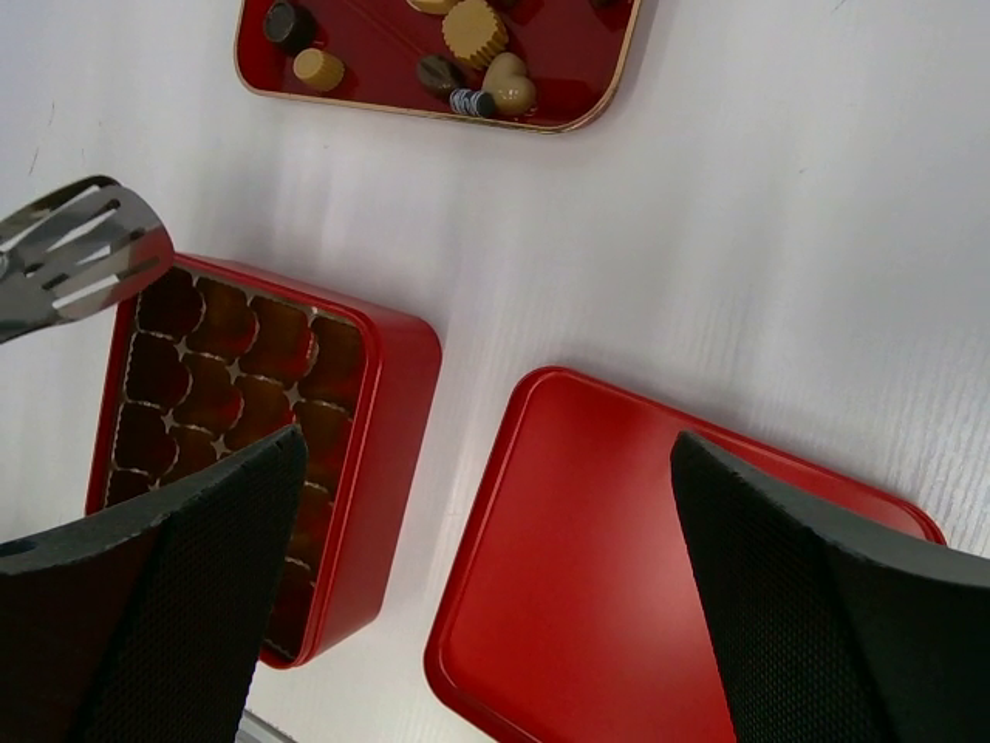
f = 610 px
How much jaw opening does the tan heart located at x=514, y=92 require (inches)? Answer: Best guess: 0.8 inches.
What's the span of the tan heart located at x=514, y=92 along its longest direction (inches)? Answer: Somewhere around 1.2 inches.
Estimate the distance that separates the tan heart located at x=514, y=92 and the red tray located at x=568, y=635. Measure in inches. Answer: 10.3 inches
